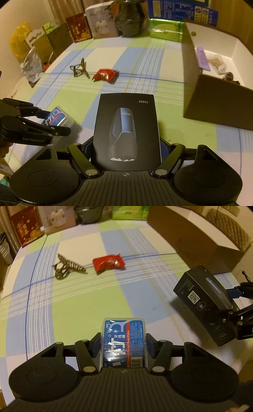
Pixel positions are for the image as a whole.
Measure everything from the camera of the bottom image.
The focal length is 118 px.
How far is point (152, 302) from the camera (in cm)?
22.7
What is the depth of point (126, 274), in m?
0.259
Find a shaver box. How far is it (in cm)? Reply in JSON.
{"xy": [204, 304], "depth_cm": 14.0}
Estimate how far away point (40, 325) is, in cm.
18.8
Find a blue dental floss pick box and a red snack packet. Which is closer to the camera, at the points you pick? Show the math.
Blue dental floss pick box: pixel (124, 340), depth ≈ 13.1 cm
Red snack packet: pixel (108, 262), depth ≈ 24.9 cm
Compare the depths: 13.1 < 24.9
Answer: blue dental floss pick box
